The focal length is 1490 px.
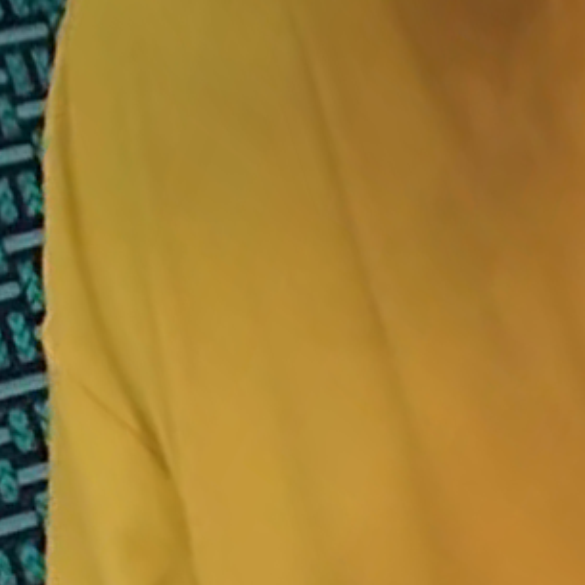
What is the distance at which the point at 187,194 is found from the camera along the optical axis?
281 mm

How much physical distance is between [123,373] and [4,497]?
0.414 meters

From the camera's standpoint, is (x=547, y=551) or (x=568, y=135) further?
(x=547, y=551)

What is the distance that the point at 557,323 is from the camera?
0.816ft

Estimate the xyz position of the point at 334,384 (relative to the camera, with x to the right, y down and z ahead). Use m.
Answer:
(0.008, 0.017, 0.278)

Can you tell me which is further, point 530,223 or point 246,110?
point 246,110

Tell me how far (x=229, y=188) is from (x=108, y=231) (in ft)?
0.095

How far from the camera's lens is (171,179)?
0.924 ft

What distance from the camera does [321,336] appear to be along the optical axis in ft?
0.907

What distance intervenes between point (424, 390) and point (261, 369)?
0.033m

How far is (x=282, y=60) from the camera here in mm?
273

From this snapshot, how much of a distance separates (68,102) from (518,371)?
0.105 m

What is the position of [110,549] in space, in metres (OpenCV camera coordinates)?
(-0.038, 0.054, 0.311)

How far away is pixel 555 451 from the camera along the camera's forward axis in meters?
0.255

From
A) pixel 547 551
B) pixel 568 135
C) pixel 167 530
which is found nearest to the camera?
pixel 568 135

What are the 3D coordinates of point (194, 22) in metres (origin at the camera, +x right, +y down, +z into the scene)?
(-0.019, -0.051, 0.282)

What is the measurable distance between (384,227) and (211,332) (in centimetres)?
4.2

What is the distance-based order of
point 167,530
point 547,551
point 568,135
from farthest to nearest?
1. point 167,530
2. point 547,551
3. point 568,135

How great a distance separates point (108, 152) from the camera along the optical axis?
28.9 cm

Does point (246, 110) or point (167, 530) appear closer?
point (246, 110)

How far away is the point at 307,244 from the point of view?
0.891 ft

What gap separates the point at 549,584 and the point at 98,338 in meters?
0.101

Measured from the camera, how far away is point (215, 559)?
0.301 metres
